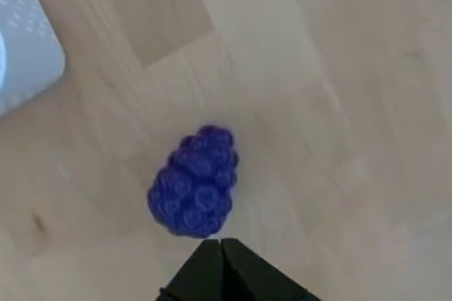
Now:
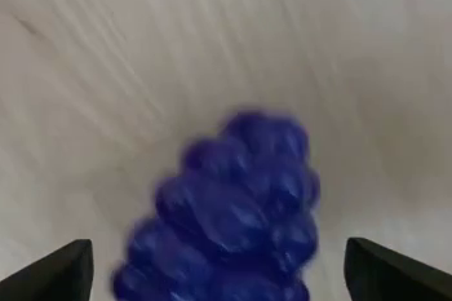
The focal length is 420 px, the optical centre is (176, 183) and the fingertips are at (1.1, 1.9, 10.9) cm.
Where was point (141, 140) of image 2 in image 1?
[159, 140]
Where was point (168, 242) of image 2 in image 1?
[174, 176]
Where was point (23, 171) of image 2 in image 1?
[95, 153]
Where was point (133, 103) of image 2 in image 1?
[156, 121]
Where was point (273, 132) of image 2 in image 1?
[218, 133]
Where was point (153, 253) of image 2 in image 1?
[168, 180]
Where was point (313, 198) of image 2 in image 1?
[234, 163]
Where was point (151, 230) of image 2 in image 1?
[166, 172]
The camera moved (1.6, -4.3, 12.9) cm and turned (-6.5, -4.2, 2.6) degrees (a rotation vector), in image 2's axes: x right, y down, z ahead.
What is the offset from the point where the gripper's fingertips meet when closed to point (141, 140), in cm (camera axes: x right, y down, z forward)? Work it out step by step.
In image 1: (159, 140)
Lens distortion: small
With the camera's turn undone = (159, 140) rotated by (6.5, 4.2, -2.6) degrees = (187, 91)
Disparity in y = 91 - 140 = -49 px
Pixels from centre = 91 - 183 = -92 px
Depth = (focal length * move down - pixels from centre * move ahead) / disparity = (420 * (-4.3) - (-92) * 12.9) / (-49) = (-1806 - (-1186.8)) / (-49) = -619.2 / (-49) = 12.6 cm
Right of the camera = (x - centre x) * depth / focal length = (141 - 176) * 12.6 / 420 = -1.1 cm
Down from the camera = (y - centre y) * depth / focal length = (140 - 183) * 12.6 / 420 = -1.3 cm
Offset = (right, down, depth) - fingertips = (-1.1, -1.3, 12.6) - (1.1, 1.9, 10.9) = (-2.2, -3.2, 1.7) cm
Between the fingers? no
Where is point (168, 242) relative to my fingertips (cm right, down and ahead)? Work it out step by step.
In image 1: (174, 176)
Lens distortion: small
With the camera's turn undone = (174, 176) rotated by (6.5, 4.2, -2.6) degrees = (204, 127)
Disparity in y = 127 - 242 = -115 px
Pixels from centre = 127 - 183 = -56 px
Depth = (focal length * move down - pixels from centre * move ahead) / disparity = (420 * (-4.3) - (-56) * 12.9) / (-115) = (-1806 - (-722.4)) / (-115) = -1083.6 / (-115) = 9.4 cm
Right of the camera = (x - centre x) * depth / focal length = (168 - 176) * 9.4 / 420 = -0.2 cm
Down from the camera = (y - centre y) * depth / focal length = (242 - 183) * 9.4 / 420 = 1.3 cm
Offset = (right, down, depth) - fingertips = (-0.2, 1.3, 9.4) - (1.1, 1.9, 10.9) = (-1.3, -0.6, -1.5) cm
Between the fingers? yes
